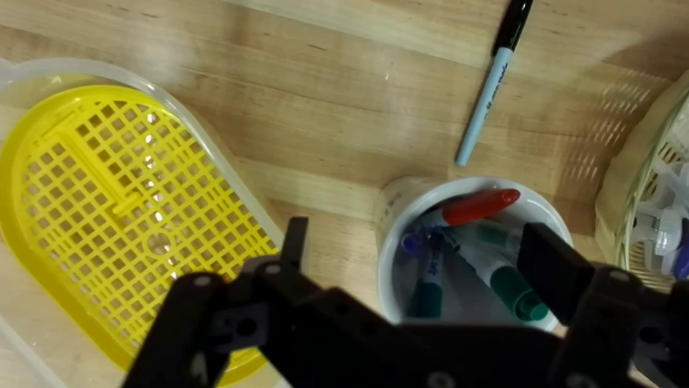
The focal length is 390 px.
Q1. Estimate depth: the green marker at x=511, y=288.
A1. That's 7.1 in.

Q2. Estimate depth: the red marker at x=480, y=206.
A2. That's 6.6 in.

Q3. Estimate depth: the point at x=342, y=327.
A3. That's 3.3 in.

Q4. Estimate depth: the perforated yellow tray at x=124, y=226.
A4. That's 11.4 in.

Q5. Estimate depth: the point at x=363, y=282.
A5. That's 12.5 in.

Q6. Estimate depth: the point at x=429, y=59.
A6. That's 11.4 in.

